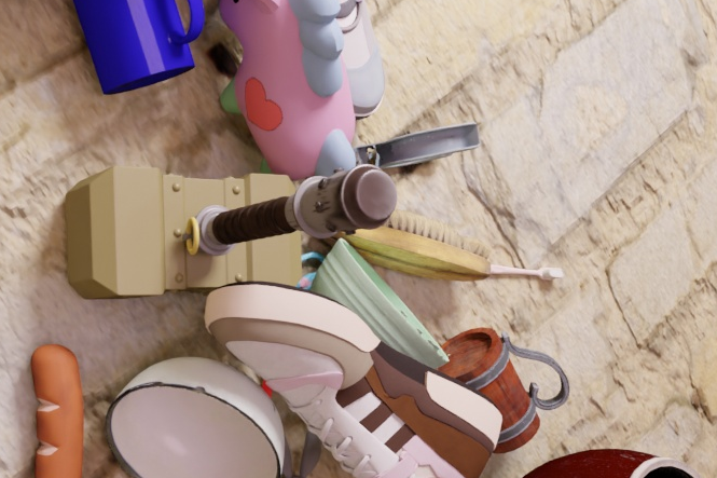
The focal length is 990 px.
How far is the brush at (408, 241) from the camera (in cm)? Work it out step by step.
Edge pixels: (345, 234), (490, 274)
Actual span parallel to the image plane ≈ 14.7 cm
Span in pixels = √((490 - 345)² + (274 - 234)²) = 150 px
Distance = focal length · actual span / span in pixels = 990 · 14.7 / 150 = 97.0 cm
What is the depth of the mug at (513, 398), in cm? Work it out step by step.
Edge pixels: (457, 334), (530, 440)
Actual span parallel to the image plane ≈ 13.2 cm
Span in pixels = √((530 - 457)² + (440 - 334)²) = 129 px
Distance = focal length · actual span / span in pixels = 990 · 13.2 / 129 = 101.3 cm
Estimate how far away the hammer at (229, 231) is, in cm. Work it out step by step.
Edge pixels: (64, 216), (392, 214)
Actual span parallel to the image plane ≈ 24.4 cm
Span in pixels = √((392 - 64)² + (216 - 214)²) = 328 px
Distance = focal length · actual span / span in pixels = 990 · 24.4 / 328 = 73.6 cm
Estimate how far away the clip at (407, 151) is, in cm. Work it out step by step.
Edge pixels: (318, 159), (480, 141)
Actual span parallel to the image plane ≈ 15.8 cm
Span in pixels = √((480 - 318)² + (159 - 141)²) = 163 px
Distance = focal length · actual span / span in pixels = 990 · 15.8 / 163 = 96.0 cm
